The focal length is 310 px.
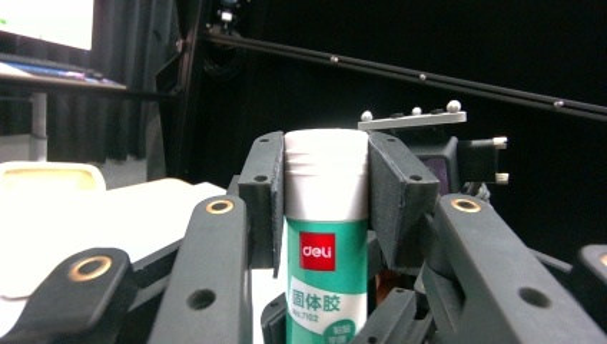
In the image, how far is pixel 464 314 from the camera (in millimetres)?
61

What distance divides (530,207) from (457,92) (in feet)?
1.465

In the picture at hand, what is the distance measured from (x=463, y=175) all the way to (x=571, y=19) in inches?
44.74

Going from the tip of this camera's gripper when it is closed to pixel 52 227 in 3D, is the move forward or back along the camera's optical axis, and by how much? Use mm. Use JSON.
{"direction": "forward", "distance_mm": 166}

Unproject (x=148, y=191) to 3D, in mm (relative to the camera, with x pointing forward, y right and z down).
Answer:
(578, -290, 35)

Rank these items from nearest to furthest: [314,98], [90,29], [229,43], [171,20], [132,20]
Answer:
[314,98], [229,43], [90,29], [132,20], [171,20]

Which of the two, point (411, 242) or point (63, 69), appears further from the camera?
point (63, 69)

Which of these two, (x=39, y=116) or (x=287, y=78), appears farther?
(x=39, y=116)

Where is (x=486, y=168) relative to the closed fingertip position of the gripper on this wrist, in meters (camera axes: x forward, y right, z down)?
(0.047, 0.084, -0.004)

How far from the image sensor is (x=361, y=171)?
0.325ft

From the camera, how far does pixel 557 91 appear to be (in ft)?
3.134

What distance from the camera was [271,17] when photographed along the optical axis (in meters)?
1.331

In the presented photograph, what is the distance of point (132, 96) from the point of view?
1289mm

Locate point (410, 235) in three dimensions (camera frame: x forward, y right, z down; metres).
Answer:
(0.084, 0.029, 0.017)

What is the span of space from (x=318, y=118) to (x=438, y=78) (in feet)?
1.508

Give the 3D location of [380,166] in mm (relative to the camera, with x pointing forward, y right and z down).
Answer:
(93, 23, -2)

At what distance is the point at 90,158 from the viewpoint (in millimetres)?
2211

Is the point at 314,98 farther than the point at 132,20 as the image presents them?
No

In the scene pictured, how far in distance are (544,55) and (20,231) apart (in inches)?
50.33

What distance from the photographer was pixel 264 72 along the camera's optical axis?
1344mm

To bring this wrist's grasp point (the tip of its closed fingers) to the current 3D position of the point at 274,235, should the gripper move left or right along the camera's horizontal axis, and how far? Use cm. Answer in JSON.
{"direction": "left", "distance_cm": 1.8}

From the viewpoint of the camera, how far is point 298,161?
0.098 m

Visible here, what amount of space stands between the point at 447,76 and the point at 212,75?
1.008 m

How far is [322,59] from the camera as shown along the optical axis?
1221 millimetres

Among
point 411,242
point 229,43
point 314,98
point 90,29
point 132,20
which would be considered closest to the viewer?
point 411,242

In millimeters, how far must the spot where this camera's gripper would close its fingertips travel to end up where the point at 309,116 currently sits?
1180

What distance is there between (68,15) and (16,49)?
328mm
